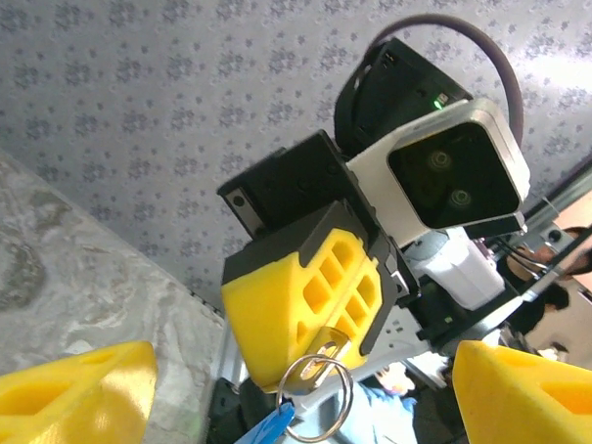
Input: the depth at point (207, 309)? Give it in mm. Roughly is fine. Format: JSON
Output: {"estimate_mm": 749}
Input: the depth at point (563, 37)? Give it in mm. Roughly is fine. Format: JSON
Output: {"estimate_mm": 633}
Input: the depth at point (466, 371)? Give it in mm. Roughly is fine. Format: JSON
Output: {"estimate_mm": 87}
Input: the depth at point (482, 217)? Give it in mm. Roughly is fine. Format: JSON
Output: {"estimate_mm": 152}
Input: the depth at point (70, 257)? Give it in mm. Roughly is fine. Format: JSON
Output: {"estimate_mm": 586}
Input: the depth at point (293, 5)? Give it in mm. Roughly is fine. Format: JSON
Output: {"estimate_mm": 609}
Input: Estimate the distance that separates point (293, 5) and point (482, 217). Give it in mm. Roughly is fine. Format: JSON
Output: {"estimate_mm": 579}
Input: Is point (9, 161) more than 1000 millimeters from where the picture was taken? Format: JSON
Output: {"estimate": false}
